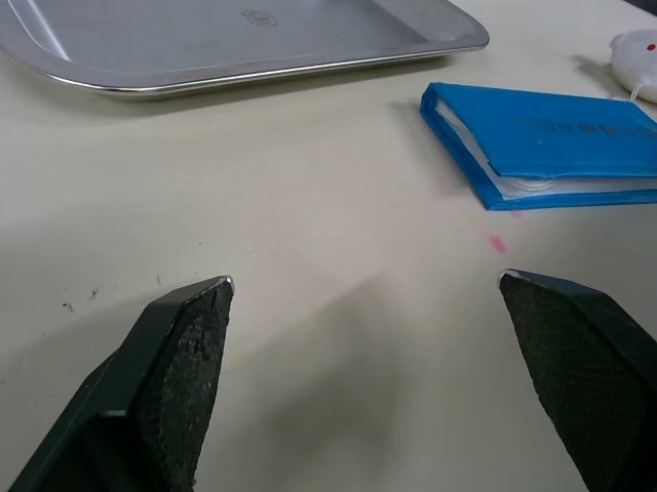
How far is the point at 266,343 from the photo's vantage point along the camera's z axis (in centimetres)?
12.8

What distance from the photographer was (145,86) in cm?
16.1

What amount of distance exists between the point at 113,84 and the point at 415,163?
0.467 ft

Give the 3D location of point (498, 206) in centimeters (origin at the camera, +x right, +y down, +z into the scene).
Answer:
(8.3, -1.9, 19.9)

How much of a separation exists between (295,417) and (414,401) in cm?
3.8

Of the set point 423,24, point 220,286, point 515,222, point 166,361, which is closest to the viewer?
point 166,361

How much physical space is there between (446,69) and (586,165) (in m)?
0.139

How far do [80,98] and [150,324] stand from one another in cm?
15.8

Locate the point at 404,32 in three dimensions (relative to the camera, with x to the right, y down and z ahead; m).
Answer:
(0.063, -0.180, 0.339)

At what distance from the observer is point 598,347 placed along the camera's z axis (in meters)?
0.066

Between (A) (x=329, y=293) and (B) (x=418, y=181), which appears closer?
(A) (x=329, y=293)

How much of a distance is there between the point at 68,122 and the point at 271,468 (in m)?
0.158

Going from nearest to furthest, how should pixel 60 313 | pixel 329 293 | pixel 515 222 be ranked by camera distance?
1. pixel 60 313
2. pixel 329 293
3. pixel 515 222

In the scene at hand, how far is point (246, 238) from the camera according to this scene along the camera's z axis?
0.499 ft

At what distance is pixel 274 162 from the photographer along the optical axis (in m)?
0.183

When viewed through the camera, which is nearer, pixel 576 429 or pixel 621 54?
pixel 576 429

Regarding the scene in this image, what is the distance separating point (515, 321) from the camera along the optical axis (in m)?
0.096

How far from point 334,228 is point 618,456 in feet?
0.393

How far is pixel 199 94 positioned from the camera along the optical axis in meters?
0.201

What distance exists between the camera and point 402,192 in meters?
0.193

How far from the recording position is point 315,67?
0.213m

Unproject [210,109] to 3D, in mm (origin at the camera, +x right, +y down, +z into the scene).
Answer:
(-58, -66, 196)
